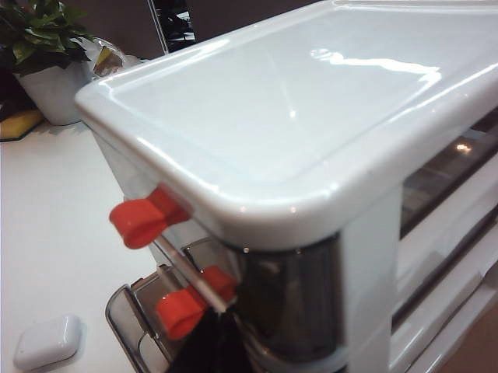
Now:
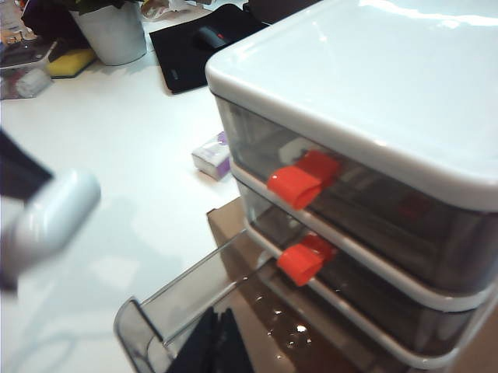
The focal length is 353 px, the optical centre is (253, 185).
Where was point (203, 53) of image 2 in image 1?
hidden
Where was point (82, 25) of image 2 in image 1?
[26, 86]
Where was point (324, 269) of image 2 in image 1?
hidden
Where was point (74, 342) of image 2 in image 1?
out of view
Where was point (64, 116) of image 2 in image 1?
[2, 181]
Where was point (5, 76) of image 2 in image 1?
out of view
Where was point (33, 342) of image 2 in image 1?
out of view
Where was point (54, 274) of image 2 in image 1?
out of view
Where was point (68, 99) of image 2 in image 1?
[10, 163]
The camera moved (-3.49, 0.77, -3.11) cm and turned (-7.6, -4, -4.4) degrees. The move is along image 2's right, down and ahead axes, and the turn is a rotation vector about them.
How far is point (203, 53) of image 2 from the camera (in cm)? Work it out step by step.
Same point in image 1: hidden, so can't triangulate
Depth ≈ 78.3 cm
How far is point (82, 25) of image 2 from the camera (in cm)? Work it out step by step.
Same point in image 1: (26, 86)
Lens distortion: small
With the camera's turn undone = (26, 86) rotated by (7.6, 4, 4.4) degrees = (59, 22)
Disparity in x = 59 − 82 = -23 px
Pixels from centre = 59 − 253 = -194 px
Depth = (focal length × move right − pixels from centre × move ahead) ÷ disparity = (353 × (-3.49) − (-194) × (-3.11)) ÷ (-23) = (-1231.97 − 603.34) ÷ (-23) = -1835.31 ÷ (-23) = 79.8 cm
